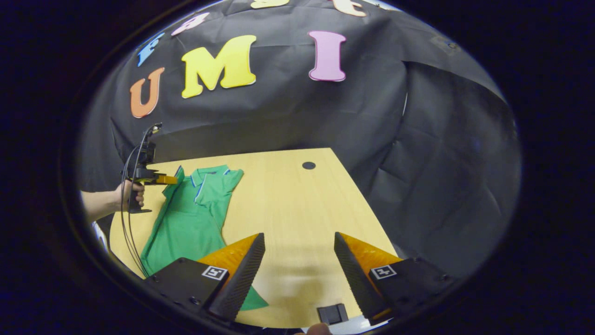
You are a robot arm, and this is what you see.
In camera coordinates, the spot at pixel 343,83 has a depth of 0.515 metres.
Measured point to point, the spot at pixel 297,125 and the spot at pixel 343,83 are 0.305 metres apart.
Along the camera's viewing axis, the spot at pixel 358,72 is 0.480 metres out.
